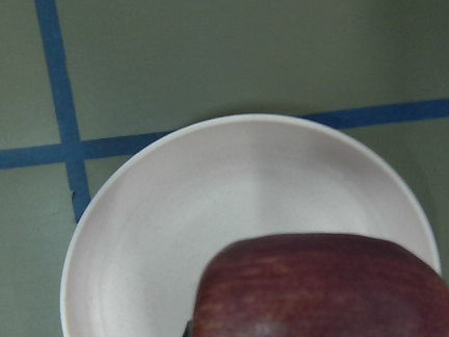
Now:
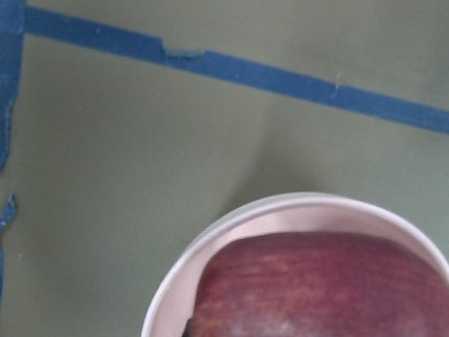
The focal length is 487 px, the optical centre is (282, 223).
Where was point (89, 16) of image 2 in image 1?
out of view
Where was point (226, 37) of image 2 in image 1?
out of view
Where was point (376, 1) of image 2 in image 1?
out of view
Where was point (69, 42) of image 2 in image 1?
out of view
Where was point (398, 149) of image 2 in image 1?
out of view
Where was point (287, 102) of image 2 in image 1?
out of view
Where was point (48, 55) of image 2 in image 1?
out of view
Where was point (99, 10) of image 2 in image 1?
out of view
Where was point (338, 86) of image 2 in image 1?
out of view
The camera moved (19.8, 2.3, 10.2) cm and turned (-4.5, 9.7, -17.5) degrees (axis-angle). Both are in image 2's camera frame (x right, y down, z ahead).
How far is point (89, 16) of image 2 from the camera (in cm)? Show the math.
In image 1: out of view, so can't triangulate
Depth by eye: about 18.2 cm
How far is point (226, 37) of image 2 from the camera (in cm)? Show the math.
In image 1: out of view, so can't triangulate
Depth by eye: about 19.1 cm
